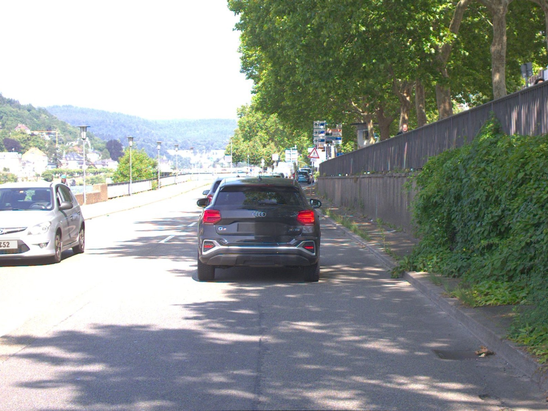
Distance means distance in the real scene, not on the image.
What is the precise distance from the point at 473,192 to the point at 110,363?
26.2 feet

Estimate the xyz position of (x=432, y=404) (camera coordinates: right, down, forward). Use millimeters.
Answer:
(1099, 1372, 8124)

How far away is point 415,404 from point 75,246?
1423 cm

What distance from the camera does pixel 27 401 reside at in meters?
7.92

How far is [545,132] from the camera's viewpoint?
15032 millimetres

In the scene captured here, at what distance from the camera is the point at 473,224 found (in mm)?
16713

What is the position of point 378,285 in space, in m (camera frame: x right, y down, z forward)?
(1.50, 1.15, 16.82)

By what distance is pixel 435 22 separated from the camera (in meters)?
37.6

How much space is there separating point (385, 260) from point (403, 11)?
18.3 m

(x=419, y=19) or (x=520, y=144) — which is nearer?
(x=520, y=144)

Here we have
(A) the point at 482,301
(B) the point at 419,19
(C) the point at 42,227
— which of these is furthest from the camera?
(B) the point at 419,19

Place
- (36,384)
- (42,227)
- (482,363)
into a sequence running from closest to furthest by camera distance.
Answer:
(36,384) → (482,363) → (42,227)

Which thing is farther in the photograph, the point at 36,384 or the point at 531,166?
the point at 531,166

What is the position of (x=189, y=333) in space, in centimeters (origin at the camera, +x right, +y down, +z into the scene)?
(-83, 125, 1152)

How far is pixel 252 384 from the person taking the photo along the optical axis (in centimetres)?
878

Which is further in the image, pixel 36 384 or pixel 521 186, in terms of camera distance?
pixel 521 186

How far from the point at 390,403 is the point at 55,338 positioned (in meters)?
4.04

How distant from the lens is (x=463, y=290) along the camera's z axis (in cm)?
1387

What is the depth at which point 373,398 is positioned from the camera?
8.36 m

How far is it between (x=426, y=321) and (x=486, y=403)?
4665 mm

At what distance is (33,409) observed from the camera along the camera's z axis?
775cm

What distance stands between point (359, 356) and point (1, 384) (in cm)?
327

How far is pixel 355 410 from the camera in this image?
790 centimetres
